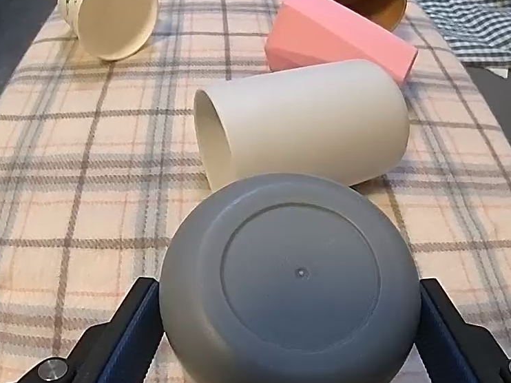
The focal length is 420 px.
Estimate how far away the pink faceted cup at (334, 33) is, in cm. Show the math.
True span ≈ 9.2 cm
Endpoints: (272, 27), (405, 41)
Span in pixels = sqrt((405 - 272)^2 + (41 - 27)^2) = 134 px
Depth = focal length * true span / span in pixels = 420 * 9.2 / 134 = 28.8 cm
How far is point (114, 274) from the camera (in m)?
0.20
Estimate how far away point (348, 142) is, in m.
0.20
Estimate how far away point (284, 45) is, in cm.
27.7
